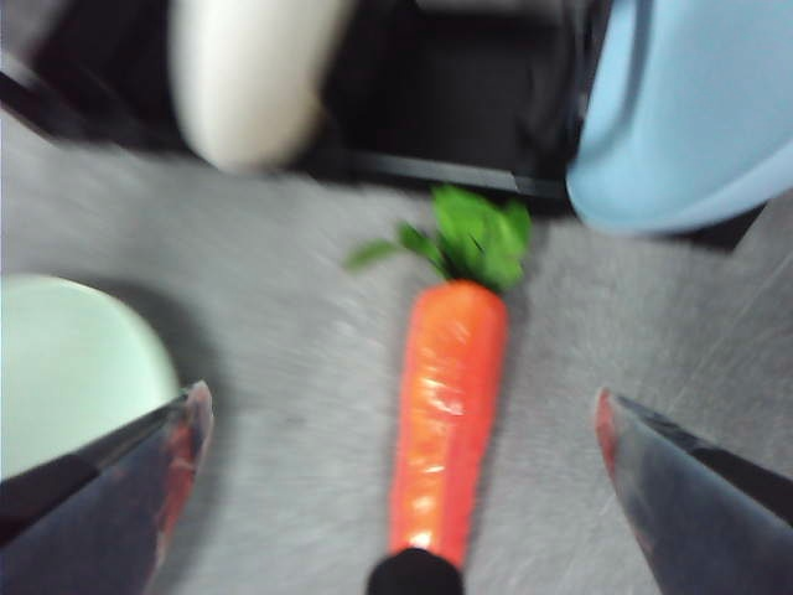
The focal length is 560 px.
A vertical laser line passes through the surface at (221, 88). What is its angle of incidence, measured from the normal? 90°.
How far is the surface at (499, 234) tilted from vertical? 59°.
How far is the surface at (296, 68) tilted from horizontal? 70°.
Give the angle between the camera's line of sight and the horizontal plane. 66°.
